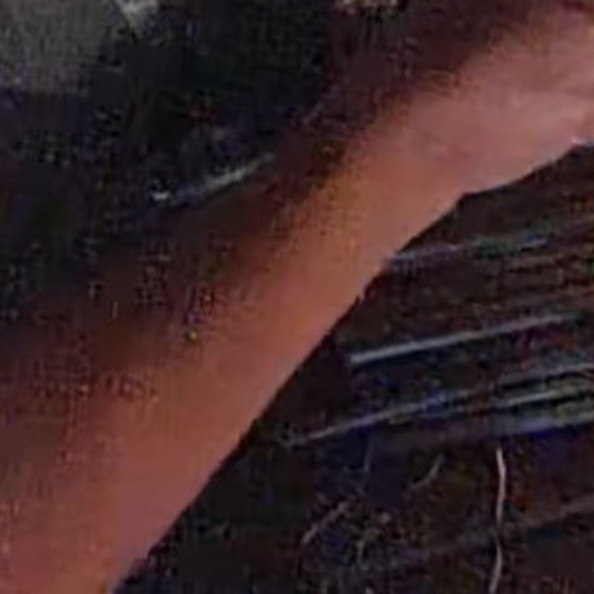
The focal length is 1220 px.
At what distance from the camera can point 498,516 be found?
652mm

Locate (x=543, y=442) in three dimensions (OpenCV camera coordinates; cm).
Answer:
(13.3, 7.8, 65.8)

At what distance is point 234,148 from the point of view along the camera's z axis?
670 millimetres

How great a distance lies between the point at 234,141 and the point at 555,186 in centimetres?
17.8

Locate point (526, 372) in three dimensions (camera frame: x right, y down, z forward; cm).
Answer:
(12.4, 4.0, 65.3)

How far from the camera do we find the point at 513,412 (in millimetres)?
653

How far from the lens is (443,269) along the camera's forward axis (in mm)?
657

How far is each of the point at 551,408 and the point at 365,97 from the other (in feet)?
0.646

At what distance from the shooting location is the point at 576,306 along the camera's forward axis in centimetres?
65.5

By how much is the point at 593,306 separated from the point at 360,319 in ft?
0.414

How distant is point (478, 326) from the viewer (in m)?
0.652

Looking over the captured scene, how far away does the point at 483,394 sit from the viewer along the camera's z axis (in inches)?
25.65

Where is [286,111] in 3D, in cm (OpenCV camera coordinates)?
(-0.6, -10.3, 67.2)

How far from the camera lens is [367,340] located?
0.649 m

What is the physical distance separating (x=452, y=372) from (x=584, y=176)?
5.09 inches

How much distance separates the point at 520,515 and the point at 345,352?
126 millimetres

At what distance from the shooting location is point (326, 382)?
25.37 inches
